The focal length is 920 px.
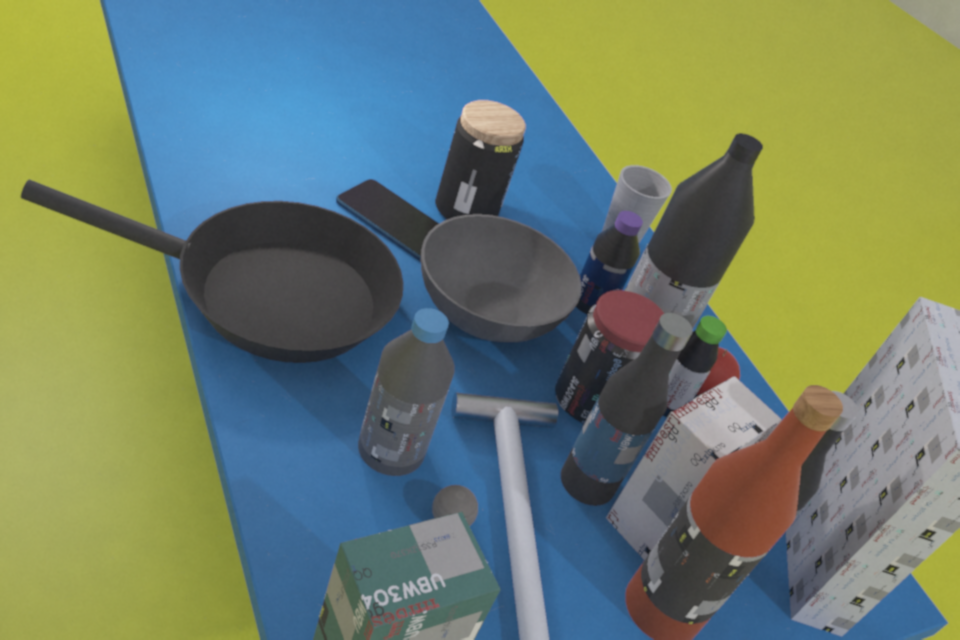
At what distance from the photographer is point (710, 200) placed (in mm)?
922

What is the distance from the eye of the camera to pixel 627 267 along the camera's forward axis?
109.5 centimetres

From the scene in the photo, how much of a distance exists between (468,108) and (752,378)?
0.484 m

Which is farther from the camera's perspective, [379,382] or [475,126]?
[475,126]

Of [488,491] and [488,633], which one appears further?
[488,491]

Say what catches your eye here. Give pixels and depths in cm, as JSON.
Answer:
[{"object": "jar", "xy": [604, 348], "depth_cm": 93.4}]

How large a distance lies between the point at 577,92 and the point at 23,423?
1.919m

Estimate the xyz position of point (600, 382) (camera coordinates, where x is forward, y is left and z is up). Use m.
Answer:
(0.960, -0.125, -0.065)

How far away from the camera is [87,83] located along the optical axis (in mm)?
2243

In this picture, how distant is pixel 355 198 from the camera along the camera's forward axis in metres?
1.180

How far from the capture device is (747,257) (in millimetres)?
2446

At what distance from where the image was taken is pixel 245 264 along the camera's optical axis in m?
1.047

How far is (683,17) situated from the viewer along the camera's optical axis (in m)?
3.522

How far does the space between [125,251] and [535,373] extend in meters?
1.153

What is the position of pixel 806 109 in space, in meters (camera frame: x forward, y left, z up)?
(3.212, -1.138, 0.734)

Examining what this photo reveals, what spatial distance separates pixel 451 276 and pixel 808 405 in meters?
0.538

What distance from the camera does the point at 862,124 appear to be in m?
3.243

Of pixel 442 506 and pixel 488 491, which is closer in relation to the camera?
pixel 442 506
